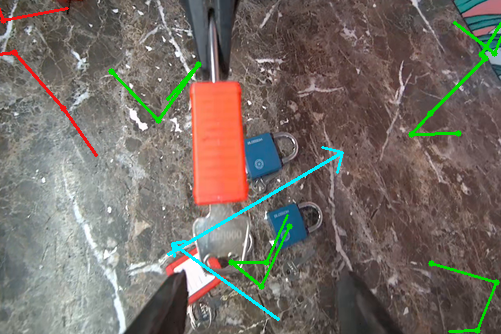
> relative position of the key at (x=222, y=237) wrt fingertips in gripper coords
0.6 in left, 0.0 in up, 0.8 in forward.
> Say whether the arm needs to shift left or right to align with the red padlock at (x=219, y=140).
Left.
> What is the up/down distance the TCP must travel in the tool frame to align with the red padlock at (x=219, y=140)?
1.4 in up.
